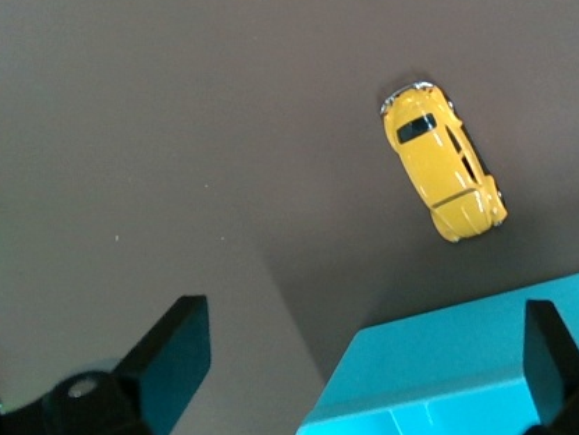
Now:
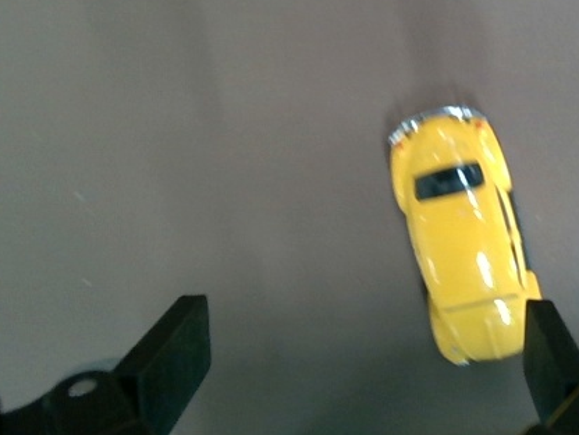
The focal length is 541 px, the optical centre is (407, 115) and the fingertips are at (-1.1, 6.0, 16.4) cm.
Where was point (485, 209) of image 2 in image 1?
[443, 140]
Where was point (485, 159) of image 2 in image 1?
[437, 110]
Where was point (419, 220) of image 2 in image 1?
[406, 155]
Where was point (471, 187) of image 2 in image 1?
[433, 128]
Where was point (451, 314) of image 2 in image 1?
[438, 209]
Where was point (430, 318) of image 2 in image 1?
[431, 217]
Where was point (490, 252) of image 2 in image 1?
[454, 165]
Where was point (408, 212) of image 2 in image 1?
[399, 152]
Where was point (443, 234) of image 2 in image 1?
[421, 160]
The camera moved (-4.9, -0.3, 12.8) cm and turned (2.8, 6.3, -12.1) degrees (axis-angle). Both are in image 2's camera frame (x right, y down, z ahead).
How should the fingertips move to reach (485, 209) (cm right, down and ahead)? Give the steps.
Same point in image 1: (443, 140)
Lens distortion: small
Without the rotation = (443, 140) rotated by (-2.8, -6.3, 12.1) degrees = (375, 167)
Disparity in x = 375 - 485 = -110 px
Pixels from centre = 375 - 407 = -32 px
Depth = (focal length * move right - pixels from centre * move ahead) / disparity = (541 * (-4.9) - (-32) * 12.8) / (-110) = (-2650.9 - (-409.6)) / (-110) = -2241.3 / (-110) = 20.4 cm
Right of the camera = (x - centre x) * depth / focal length = (485 - 407) * 20.4 / 541 = 2.9 cm
Down from the camera = (y - centre y) * depth / focal length = (209 - 115) * 20.4 / 541 = 3.5 cm
Offset = (right, down, depth) - fingertips = (2.9, 3.5, 20.4) - (-1.1, 6.0, 16.4) = (4.0, -2.5, 4.0) cm
If I closed now, would that point be between the fingertips? no
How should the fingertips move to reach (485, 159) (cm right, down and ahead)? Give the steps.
Same point in image 1: (437, 110)
Lens distortion: small
Without the rotation = (437, 110) rotated by (-2.8, -6.3, 12.1) degrees = (375, 136)
Disparity in x = 375 - 485 = -110 px
Pixels from centre = 375 - 407 = -32 px
Depth = (focal length * move right - pixels from centre * move ahead) / disparity = (541 * (-4.9) - (-32) * 12.8) / (-110) = (-2650.9 - (-409.6)) / (-110) = -2241.3 / (-110) = 20.4 cm
Right of the camera = (x - centre x) * depth / focal length = (485 - 407) * 20.4 / 541 = 2.9 cm
Down from the camera = (y - centre y) * depth / focal length = (159 - 115) * 20.4 / 541 = 1.7 cm
Offset = (right, down, depth) - fingertips = (2.9, 1.7, 20.4) - (-1.1, 6.0, 16.4) = (4.0, -4.3, 4.0) cm
If I closed now, would that point be between the fingertips? no
